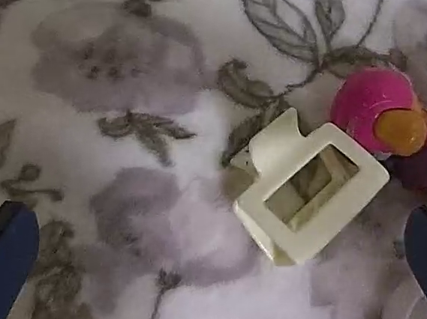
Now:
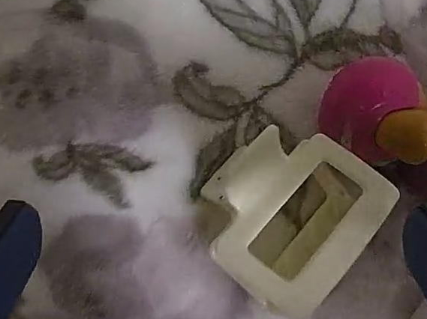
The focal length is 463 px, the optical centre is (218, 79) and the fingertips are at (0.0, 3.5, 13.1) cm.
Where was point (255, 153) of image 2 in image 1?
[275, 130]
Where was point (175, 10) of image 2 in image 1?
[224, 17]
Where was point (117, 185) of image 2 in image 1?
[164, 147]
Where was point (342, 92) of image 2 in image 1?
[350, 92]
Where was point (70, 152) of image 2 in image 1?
[129, 118]
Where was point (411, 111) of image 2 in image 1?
[404, 111]
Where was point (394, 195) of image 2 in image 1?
[384, 177]
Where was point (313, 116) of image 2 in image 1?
[326, 110]
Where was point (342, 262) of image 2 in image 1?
[335, 224]
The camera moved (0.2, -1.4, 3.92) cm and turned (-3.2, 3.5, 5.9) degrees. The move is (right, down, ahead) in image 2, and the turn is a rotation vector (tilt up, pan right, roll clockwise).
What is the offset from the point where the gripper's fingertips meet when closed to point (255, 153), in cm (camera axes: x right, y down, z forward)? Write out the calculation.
Same point in image 1: (275, 130)
Lens distortion: small
Corrected for the turn = (275, 130) rotated by (3.2, -3.5, -5.9) degrees = (250, 99)
Disparity in y = 99 - 153 = -54 px
Pixels from centre = 99 - 79 = 20 px
Depth = (focal length * move down - pixels from centre * move ahead) / disparity = (463 * (-1.4) - 20 * 3.92) / (-54) = (-648.2 - 78.4) / (-54) = -726.6 / (-54) = 13.5 cm
Right of the camera = (x - centre x) * depth / focal length = (255 - 218) * 13.5 / 463 = 1.1 cm
Down from the camera = (y - centre y) * depth / focal length = (153 - 79) * 13.5 / 463 = 2.2 cm
From the fingertips = (right, down, depth) - fingertips = (1.1, 2.2, 13.5) - (0.0, 3.5, 13.1) = (1.1, -1.3, 0.4) cm
Would closing now pinch that exact spot? maybe
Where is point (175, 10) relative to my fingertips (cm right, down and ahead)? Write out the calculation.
Same point in image 1: (224, 17)
Lens distortion: small
Corrected for the turn = (224, 17) rotated by (3.2, -3.5, -5.9) degrees = (188, -8)
Disparity in y = -8 - 10 = -18 px
Pixels from centre = -8 - 79 = -87 px
Depth = (focal length * move down - pixels from centre * move ahead) / disparity = (463 * (-1.4) - (-87) * 3.92) / (-18) = (-648.2 - (-341.04)) / (-18) = -307.16 / (-18) = 17.1 cm
Right of the camera = (x - centre x) * depth / focal length = (175 - 218) * 17.1 / 463 = -1.6 cm
Down from the camera = (y - centre y) * depth / focal length = (10 - 79) * 17.1 / 463 = -2.5 cm
From the fingertips = (right, down, depth) - fingertips = (-1.6, -2.5, 17.1) - (0.0, 3.5, 13.1) = (-1.6, -6.0, 4.0) cm
Would closing now pinch that exact spot? no
